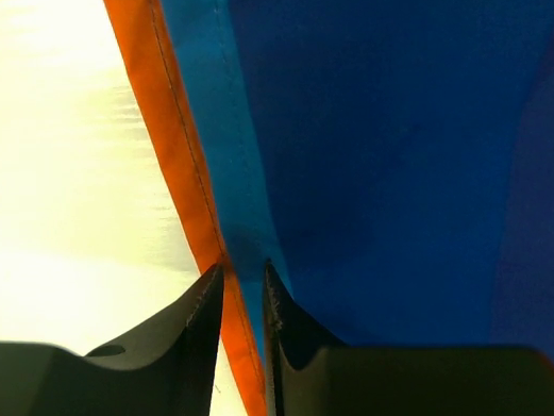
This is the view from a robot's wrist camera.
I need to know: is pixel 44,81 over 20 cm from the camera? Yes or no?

no

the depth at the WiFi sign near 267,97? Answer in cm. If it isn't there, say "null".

null

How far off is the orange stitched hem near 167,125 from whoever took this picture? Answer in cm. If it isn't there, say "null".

roughly 12.2 cm

